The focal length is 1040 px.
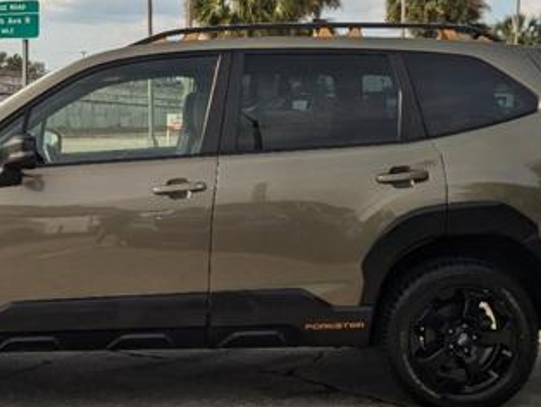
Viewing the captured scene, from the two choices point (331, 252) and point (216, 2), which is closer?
point (331, 252)

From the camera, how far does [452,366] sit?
5.09 meters

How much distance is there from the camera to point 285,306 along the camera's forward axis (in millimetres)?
4871

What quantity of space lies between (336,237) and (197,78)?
39.6 inches

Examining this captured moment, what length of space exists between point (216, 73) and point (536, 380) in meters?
2.49

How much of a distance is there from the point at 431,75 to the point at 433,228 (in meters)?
0.77

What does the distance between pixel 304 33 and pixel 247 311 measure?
4.74 feet

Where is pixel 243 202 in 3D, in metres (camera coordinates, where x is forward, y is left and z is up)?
(4.81, 0.12, 0.00)

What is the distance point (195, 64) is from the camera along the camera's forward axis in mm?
5007

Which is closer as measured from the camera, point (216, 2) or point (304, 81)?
point (304, 81)

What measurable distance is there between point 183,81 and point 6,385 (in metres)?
1.93

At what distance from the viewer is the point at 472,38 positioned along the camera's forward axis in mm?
5552

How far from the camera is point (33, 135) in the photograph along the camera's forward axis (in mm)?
4793

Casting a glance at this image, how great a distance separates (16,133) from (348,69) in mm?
1628

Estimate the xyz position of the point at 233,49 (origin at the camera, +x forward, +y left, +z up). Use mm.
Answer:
(5046, 179, 749)

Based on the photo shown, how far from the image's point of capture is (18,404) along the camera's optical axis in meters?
5.17

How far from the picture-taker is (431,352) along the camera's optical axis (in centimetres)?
508

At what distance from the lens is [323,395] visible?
5.44m

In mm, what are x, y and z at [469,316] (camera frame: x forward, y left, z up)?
(5090, -936, -532)

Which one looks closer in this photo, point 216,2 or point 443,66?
point 443,66

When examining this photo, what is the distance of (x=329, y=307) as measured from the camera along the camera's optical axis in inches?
194
